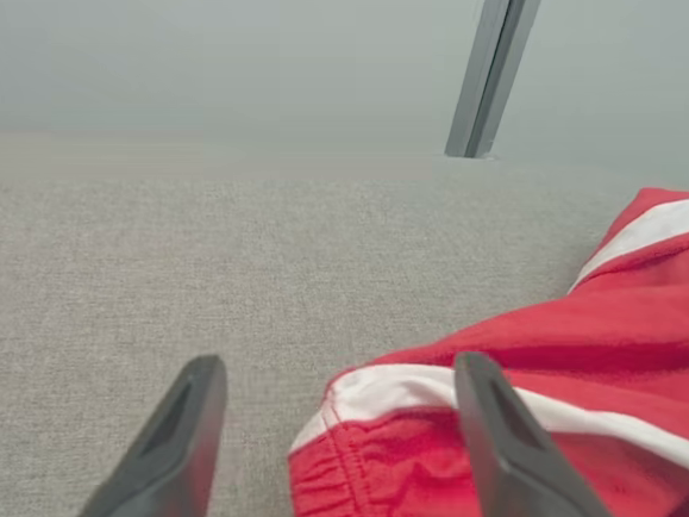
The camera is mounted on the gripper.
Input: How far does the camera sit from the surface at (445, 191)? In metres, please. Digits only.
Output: 0.381
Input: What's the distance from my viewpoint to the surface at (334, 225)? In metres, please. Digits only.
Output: 0.322
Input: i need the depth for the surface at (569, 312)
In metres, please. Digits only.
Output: 0.195
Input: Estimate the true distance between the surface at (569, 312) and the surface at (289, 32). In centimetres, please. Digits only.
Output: 54.2
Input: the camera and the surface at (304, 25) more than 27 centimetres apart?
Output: yep
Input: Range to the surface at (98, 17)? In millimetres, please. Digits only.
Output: 615
